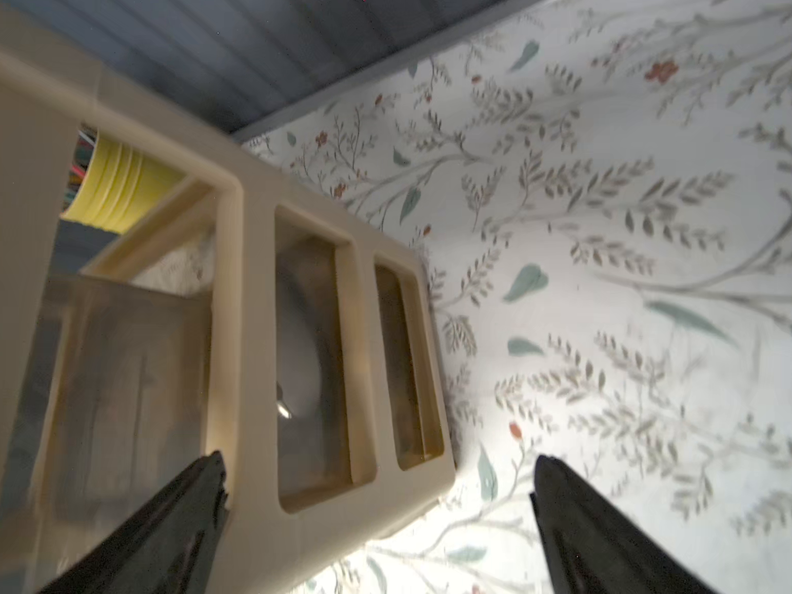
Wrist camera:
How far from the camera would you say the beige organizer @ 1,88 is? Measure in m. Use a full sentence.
Along the camera's viewing axis, the beige organizer @ 1,88 is 0.098 metres out.

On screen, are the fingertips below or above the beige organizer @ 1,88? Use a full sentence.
In the image, the fingertips are below the beige organizer @ 1,88.

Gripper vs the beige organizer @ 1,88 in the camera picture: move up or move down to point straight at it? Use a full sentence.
To point right at the beige organizer @ 1,88, the image-frame shift for the gripper is up.

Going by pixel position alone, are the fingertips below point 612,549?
No.

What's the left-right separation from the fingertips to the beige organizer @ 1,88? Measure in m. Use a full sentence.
Centering the tool tip on the beige organizer @ 1,88 calls for a sideways translation of 0.109 metres to the left.

